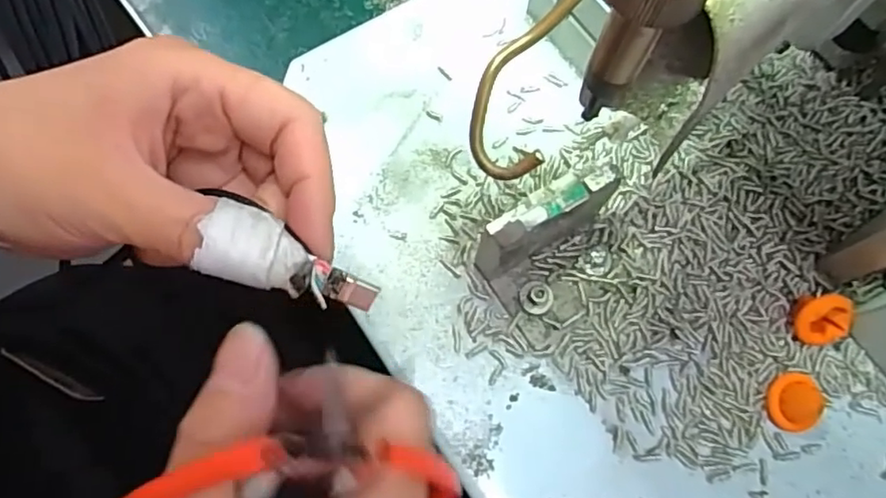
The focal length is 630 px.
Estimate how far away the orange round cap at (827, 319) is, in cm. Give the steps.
Edges: (791, 319), (854, 319)
Real size ≈ 2.3 cm
Apparent size = 854 - 791 = 63 px
Distance from the camera = focal length * real size / apparent size = 630 * 2.3 / 63 = 23.0 cm
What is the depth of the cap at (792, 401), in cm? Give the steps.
Edges: (795, 371), (795, 432)
Real size ≈ 2.1 cm
Apparent size = 432 - 371 = 61 px
Distance from the camera = focal length * real size / apparent size = 630 * 2.1 / 61 = 21.7 cm
